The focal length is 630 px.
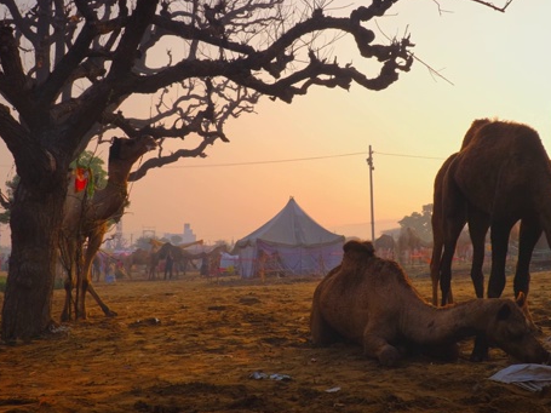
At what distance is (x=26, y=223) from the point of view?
30.1ft

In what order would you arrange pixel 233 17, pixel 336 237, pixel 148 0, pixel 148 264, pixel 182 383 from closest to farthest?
pixel 182 383 → pixel 148 0 → pixel 233 17 → pixel 336 237 → pixel 148 264

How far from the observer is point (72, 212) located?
38.8ft

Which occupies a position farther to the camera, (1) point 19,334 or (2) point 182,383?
(1) point 19,334

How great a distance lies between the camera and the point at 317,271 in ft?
115

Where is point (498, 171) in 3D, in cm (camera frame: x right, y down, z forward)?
(259, -41, 724)

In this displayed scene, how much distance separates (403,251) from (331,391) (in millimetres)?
40555

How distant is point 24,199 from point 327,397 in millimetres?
6032

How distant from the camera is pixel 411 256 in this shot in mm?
43746

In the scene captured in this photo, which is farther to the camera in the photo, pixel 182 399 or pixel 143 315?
pixel 143 315

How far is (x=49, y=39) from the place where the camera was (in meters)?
18.8

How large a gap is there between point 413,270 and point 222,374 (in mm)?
31386

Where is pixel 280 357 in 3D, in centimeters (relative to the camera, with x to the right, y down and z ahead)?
(6, 167, 700)

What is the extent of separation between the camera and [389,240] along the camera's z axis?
1839 inches

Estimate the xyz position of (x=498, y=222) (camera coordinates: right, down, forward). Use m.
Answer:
(2.49, 0.18, 6.95)

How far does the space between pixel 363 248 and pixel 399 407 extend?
3.20 meters

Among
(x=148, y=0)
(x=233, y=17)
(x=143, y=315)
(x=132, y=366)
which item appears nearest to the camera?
(x=132, y=366)

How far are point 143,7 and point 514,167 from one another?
17.4 feet

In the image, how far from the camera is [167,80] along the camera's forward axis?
955 cm

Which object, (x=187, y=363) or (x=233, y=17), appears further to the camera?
(x=233, y=17)

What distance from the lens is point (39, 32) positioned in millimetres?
19429

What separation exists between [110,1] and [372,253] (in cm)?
1466

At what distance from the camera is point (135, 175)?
1643 cm
